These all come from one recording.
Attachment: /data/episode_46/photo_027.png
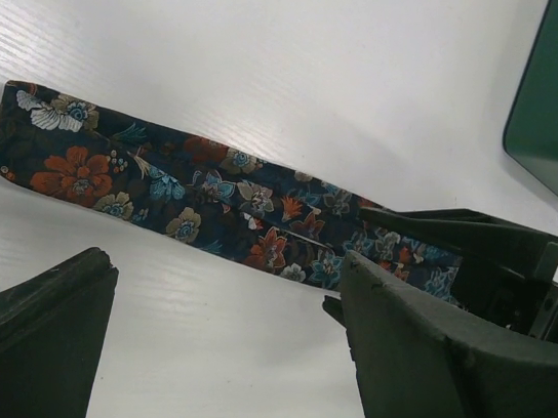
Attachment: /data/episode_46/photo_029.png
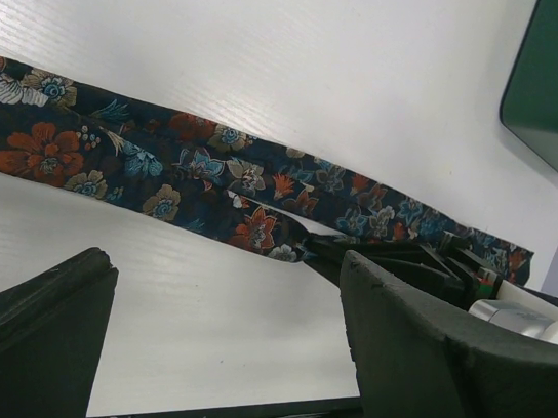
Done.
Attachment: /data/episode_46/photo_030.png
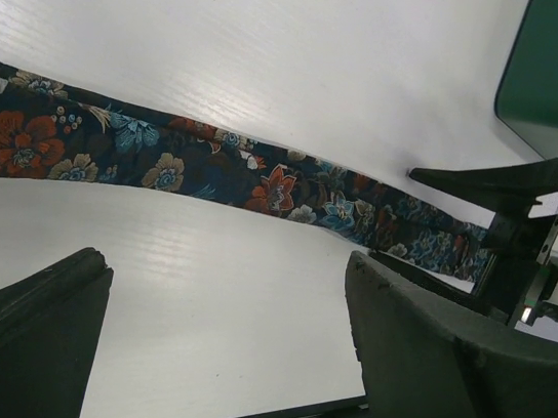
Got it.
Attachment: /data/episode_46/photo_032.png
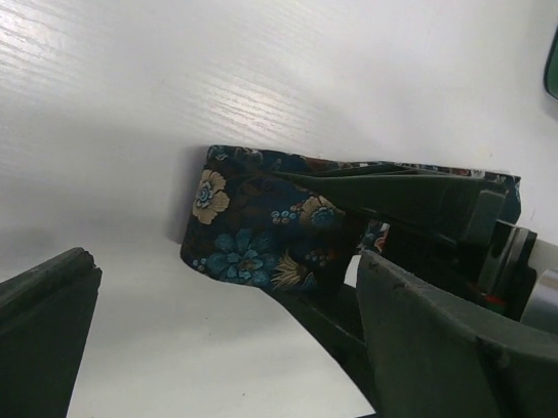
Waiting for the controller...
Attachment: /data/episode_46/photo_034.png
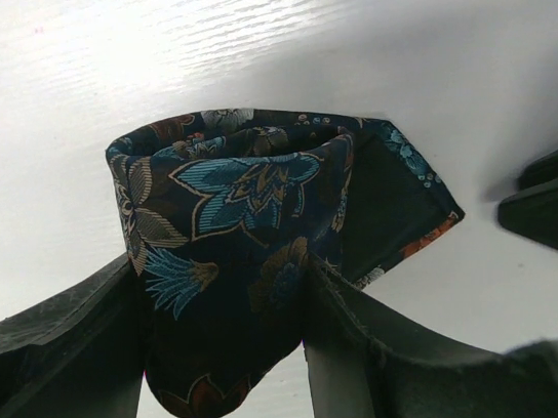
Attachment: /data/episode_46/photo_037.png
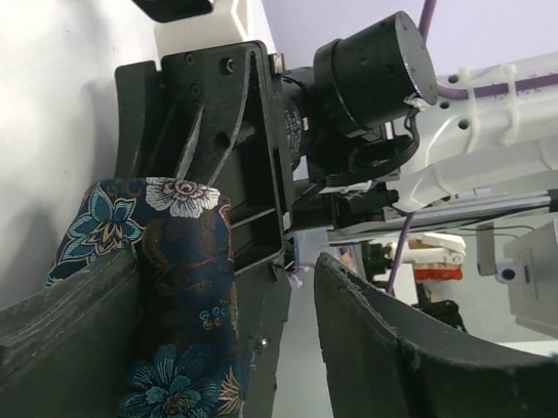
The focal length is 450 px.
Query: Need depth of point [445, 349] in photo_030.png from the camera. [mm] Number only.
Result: 78
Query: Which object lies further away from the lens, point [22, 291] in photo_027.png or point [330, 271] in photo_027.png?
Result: point [330, 271] in photo_027.png
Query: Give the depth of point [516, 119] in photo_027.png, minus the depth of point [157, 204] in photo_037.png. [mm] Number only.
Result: 368
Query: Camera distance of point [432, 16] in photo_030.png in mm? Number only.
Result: 362
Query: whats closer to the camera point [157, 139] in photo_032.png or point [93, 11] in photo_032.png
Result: point [93, 11] in photo_032.png
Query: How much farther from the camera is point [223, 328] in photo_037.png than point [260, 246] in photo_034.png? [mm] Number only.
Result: 27
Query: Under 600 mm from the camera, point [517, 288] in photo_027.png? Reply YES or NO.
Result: YES
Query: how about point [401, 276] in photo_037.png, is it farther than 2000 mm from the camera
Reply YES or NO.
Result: YES
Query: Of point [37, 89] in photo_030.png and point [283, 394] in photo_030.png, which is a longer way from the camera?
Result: point [283, 394] in photo_030.png
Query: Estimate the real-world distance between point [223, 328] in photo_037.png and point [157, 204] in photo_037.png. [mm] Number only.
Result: 43
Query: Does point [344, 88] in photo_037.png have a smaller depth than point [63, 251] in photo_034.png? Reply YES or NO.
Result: NO
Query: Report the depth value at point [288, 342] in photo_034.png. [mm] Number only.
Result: 124
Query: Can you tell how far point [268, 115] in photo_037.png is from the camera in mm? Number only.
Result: 201
